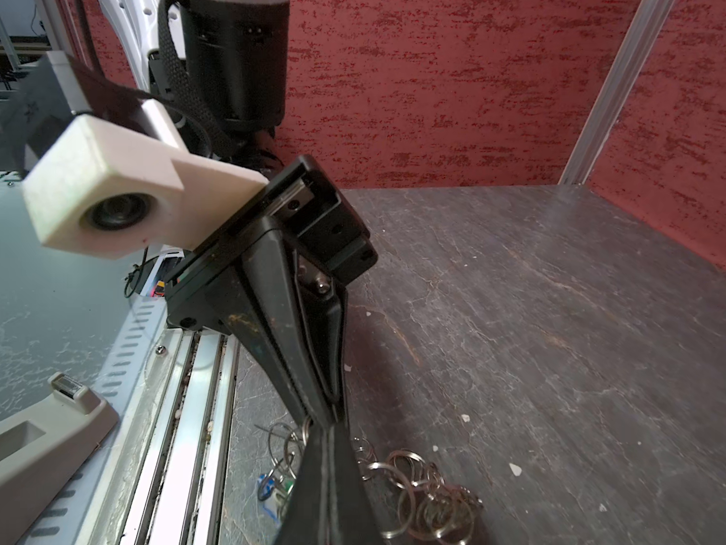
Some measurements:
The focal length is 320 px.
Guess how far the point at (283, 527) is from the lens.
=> 6.1 centimetres
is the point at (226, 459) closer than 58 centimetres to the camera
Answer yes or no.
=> Yes
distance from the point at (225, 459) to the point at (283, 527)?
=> 24.1 centimetres
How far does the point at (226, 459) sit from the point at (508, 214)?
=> 59.0 centimetres
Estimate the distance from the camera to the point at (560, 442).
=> 31.1 centimetres
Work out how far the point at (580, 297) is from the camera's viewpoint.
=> 46.9 centimetres
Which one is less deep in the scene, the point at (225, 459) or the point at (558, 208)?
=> The point at (225, 459)
